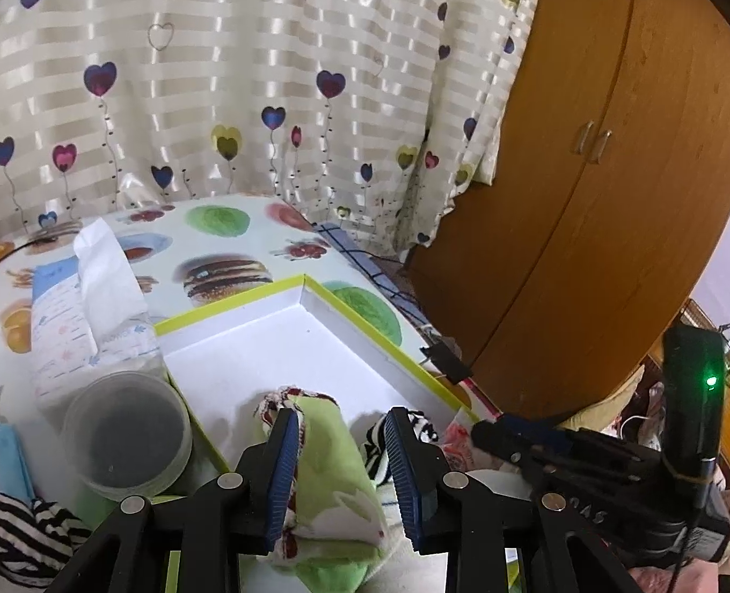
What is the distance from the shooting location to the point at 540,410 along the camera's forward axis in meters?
0.854

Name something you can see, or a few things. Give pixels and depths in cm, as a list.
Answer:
- white box [256,343]: 25.7 cm
- green cloth [329,467]: 13.6 cm

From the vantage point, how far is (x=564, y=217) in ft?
2.389

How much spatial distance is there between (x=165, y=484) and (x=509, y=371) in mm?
992

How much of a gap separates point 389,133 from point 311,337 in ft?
2.169

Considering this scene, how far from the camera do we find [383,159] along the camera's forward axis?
796 millimetres

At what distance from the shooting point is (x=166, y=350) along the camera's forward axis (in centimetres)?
21.3

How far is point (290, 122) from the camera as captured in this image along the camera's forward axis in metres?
0.579

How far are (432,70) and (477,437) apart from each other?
2.734 ft

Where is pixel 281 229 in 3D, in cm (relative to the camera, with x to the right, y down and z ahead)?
(-10.9, -8.9, 42.2)

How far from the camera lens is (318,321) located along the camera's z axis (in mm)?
300

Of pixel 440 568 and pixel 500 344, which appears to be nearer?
pixel 440 568

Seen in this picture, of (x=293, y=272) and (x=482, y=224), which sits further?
(x=482, y=224)

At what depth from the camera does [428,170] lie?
0.859m

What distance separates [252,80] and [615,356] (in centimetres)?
100.8

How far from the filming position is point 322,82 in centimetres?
58.7

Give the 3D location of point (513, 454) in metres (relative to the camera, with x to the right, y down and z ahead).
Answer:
(0.083, 0.084, 0.153)

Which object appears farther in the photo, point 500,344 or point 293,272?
point 500,344
